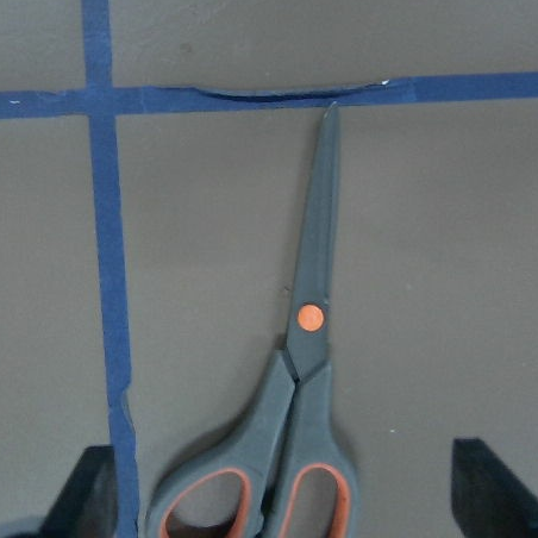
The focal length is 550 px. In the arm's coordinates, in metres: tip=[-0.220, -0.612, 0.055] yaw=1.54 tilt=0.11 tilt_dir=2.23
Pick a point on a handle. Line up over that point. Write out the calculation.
Handle: pixel (312, 449)
Going straight down, the gripper lands at: (260, 401)
Offset right in the image ~ 0.020 m
Offset up in the image ~ -0.019 m
Image right, in the arm's axes = (cos(yaw), sin(yaw)) = (cos(1.54), sin(1.54)) = (0.031, 1.000)
Image up, in the arm's axes = (-sin(yaw), cos(yaw)) = (-1.000, 0.031)
Move = offset right * image right + offset up * image up = 0.020 * (0.031, 1.000) + (-0.019) * (-1.000, 0.031) = (0.020, 0.019) m
New position = tip + move = (-0.220, -0.612) + (0.020, 0.019) = (-0.200, -0.593) m
Length of the move = sqrt(0.020**2 + 0.019**2) = 0.028 m
Lined up before the move (within 0.02 m)? 0.028 >= 0.02, so no
